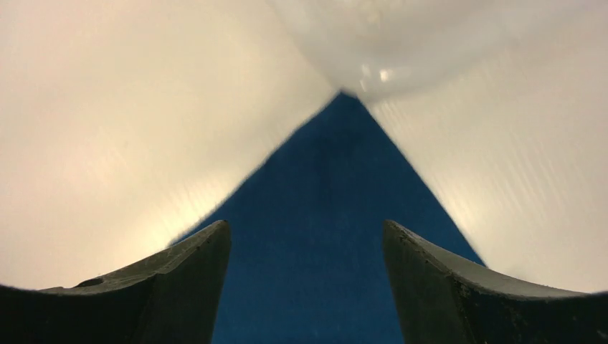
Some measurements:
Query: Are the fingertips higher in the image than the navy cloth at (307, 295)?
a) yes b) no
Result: a) yes
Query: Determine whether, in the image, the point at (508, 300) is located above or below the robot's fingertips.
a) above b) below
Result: b) below
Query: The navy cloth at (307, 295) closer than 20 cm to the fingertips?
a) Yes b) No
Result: a) Yes
